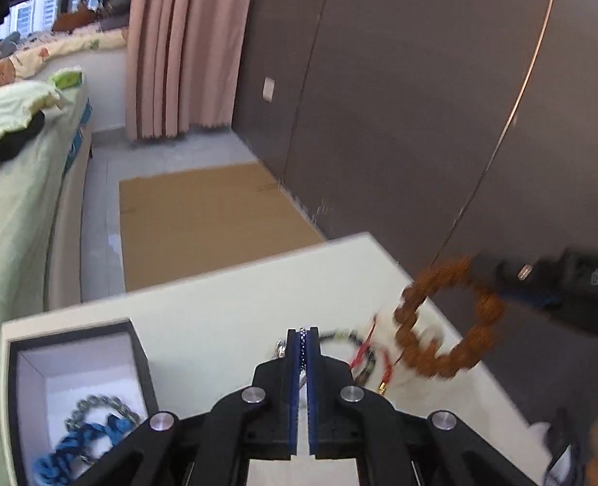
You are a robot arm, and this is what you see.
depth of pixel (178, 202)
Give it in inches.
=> Roughly 43in from the viewpoint.
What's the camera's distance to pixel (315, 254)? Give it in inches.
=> I'd estimate 13in.
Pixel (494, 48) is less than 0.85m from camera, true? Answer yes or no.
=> yes
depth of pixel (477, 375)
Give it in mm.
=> It's 242mm away.
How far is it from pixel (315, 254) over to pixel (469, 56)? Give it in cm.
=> I get 57cm.
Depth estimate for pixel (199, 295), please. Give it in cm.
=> Somewhere near 27cm.
